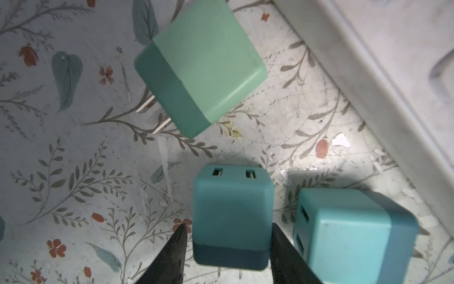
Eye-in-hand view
Q1. Given the location of the teal cube plug at (232, 216), what camera-frame translation (left/right, up/down, forward/back) would bring the long white power strip at (368, 73) to it? [centimeters]
A1. left by 5.0 cm / down by 5.6 cm / forward by 1.7 cm

Q2. With this view, which vertical direction should the gripper go to avoid bumping into the mint-green plug at (201, 73)?
A2. down

Q3. Getting the long white power strip at (368, 73) to the mint-green plug at (201, 73) means moving it which way on screen, right or left?
A3. left

